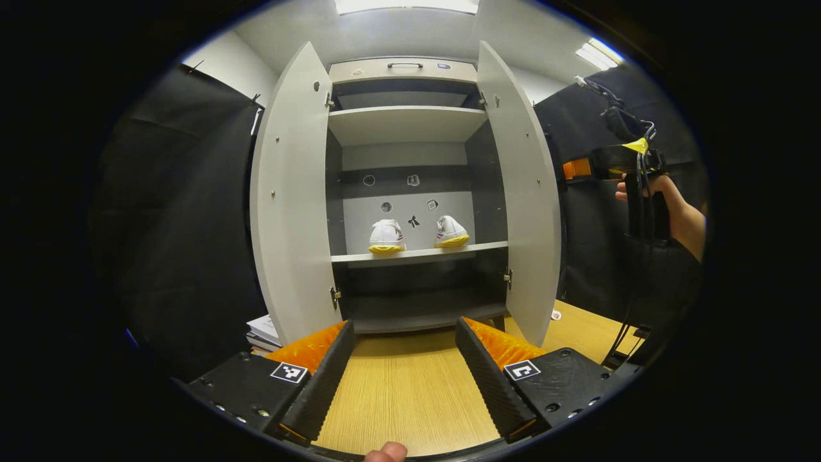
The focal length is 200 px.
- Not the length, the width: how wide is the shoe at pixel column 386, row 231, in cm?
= 7.1
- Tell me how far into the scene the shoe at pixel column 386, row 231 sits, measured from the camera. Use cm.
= 44.5
